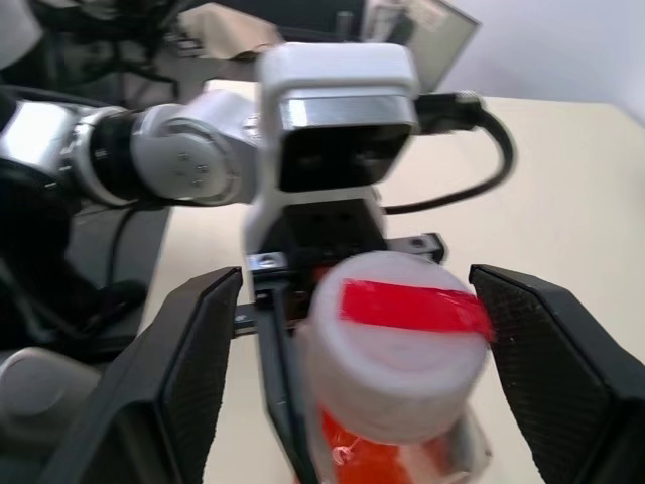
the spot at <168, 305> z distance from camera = 8 centimeters
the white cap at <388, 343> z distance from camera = 8 centimeters
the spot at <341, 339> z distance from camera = 9 centimeters
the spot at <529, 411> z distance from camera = 8 centimeters
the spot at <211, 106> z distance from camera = 22 centimeters
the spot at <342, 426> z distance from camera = 9 centimeters
